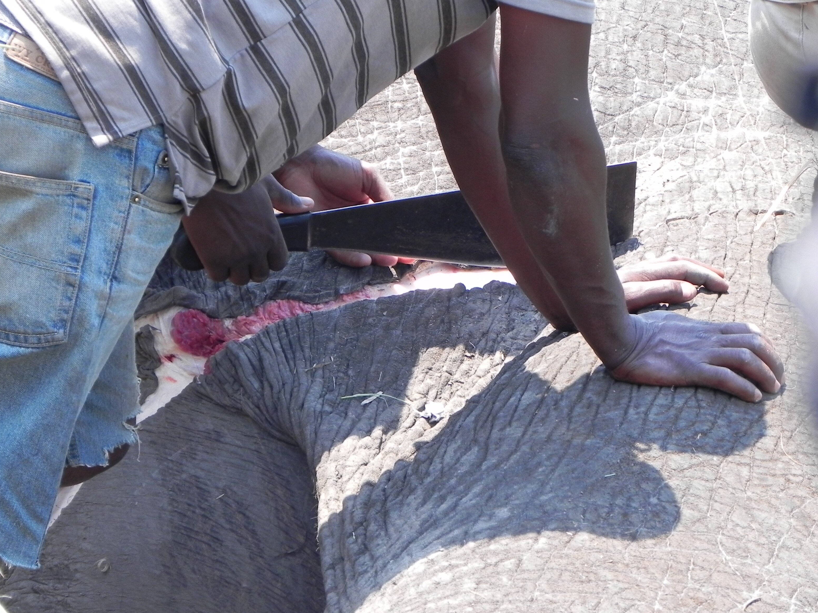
- the machete physical width: 7 centimeters.
- depth reading for the jeans back pocket: 120 centimeters.
- the machete estimated length: 53 centimeters.
- camera range to the machete: 168 centimeters.
